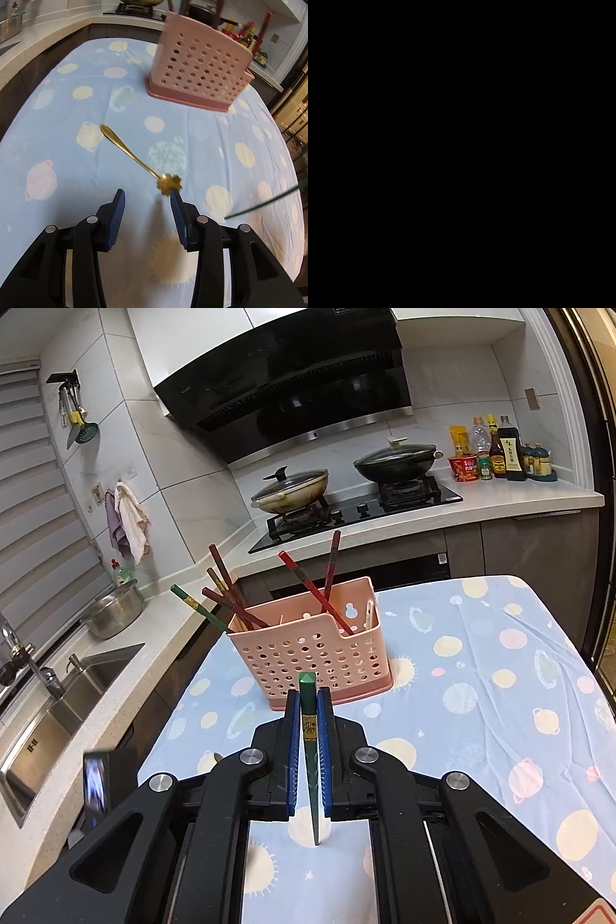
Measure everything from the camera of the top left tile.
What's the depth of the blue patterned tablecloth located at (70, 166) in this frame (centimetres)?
I'd estimate 14.0 centimetres.
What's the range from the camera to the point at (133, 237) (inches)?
The point at (133, 237) sits about 4.9 inches away.
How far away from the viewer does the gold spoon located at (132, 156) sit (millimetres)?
The gold spoon located at (132, 156) sits about 167 millimetres away.
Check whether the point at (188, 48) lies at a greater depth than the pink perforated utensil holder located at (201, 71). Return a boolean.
False
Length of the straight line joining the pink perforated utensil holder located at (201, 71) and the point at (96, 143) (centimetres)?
It comes to 18.5 centimetres.
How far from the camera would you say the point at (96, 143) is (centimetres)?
16.2 centimetres.
